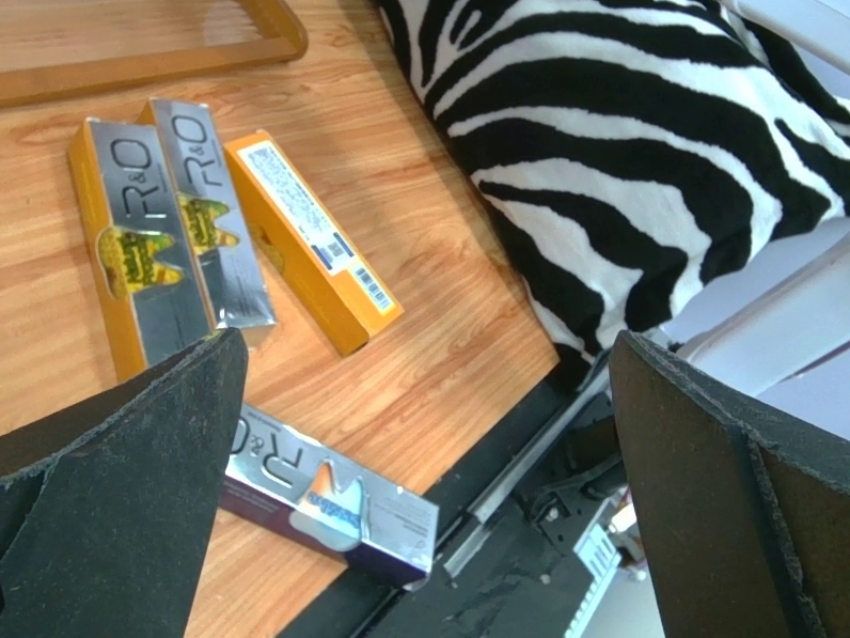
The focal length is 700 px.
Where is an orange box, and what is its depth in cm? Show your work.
Location: (337, 286)
Edge pixels: (229, 142), (374, 335)
Size in pixels = √((374 − 229)² + (335 − 142)²) = 241 px
True size ≈ 18.3 cm
Distance = focal length × true size ÷ size in pixels = 700 × 18.3 ÷ 241 = 53.2 cm
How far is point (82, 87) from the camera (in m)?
0.491
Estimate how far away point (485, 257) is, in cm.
73.6
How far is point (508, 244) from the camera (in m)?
0.749
